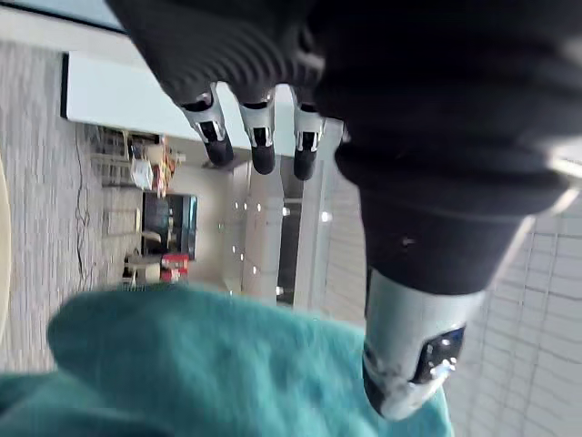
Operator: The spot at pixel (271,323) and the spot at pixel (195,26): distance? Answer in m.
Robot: 0.103 m
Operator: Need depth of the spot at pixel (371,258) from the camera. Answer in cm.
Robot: 7.1 cm
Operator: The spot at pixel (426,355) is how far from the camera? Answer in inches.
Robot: 2.9 in
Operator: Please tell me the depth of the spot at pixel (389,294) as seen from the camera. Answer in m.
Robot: 0.070 m
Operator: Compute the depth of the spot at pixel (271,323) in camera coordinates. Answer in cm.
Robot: 11.8 cm
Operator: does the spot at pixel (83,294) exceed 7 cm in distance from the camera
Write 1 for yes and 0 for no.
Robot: 1
